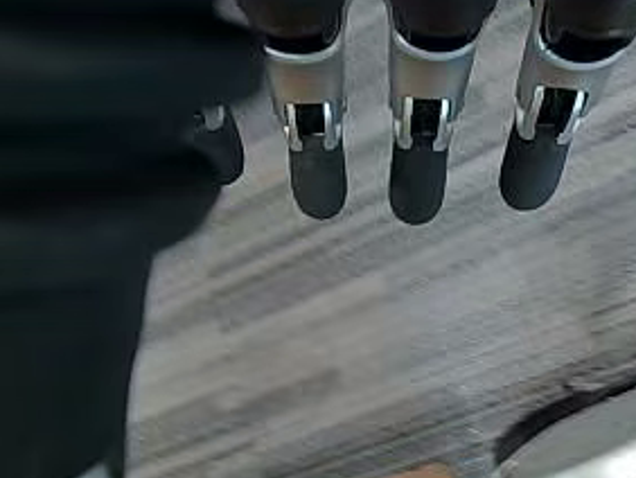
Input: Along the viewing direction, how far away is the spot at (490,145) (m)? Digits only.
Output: 0.721
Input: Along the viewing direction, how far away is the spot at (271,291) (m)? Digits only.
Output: 0.800
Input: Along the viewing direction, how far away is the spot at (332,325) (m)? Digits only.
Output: 0.757
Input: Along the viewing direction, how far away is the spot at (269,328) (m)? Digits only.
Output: 0.793
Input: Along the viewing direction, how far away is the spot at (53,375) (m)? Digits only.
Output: 0.064
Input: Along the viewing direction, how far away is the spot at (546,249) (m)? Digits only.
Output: 0.673
